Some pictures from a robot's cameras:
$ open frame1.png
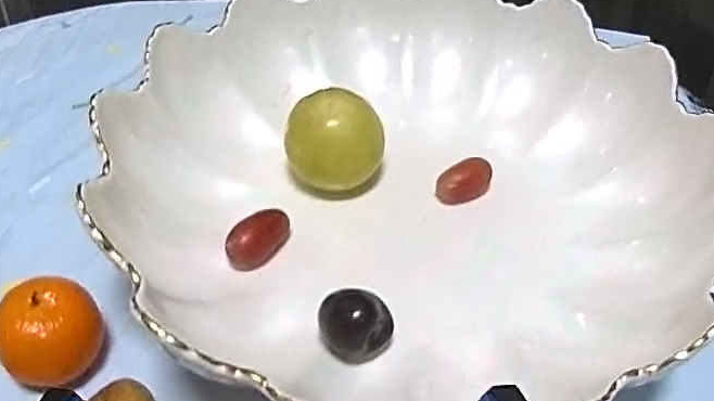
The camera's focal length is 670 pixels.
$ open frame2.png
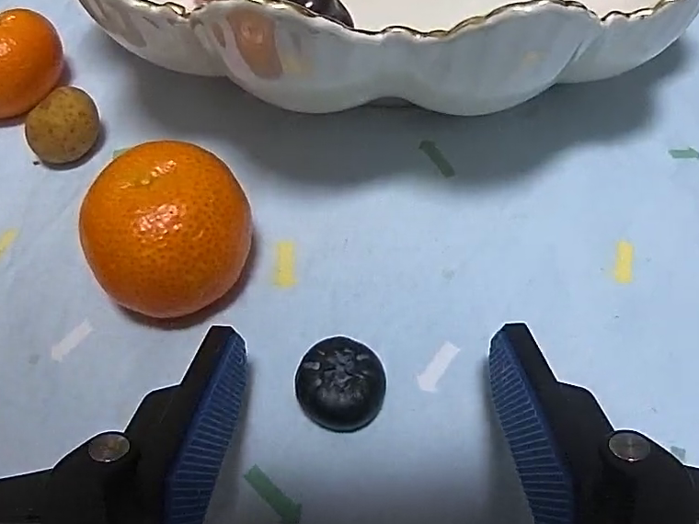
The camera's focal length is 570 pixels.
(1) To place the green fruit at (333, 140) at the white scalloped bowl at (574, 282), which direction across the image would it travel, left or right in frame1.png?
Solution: right
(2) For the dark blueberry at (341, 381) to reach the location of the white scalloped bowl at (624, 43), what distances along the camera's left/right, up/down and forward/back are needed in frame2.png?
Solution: right 7.8 cm, up 8.3 cm and forward 2.4 cm
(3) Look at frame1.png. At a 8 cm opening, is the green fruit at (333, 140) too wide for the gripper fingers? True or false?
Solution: false
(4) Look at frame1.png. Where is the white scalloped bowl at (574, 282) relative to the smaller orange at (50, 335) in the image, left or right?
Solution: right
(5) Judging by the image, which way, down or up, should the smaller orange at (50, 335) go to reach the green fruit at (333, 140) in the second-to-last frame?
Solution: up
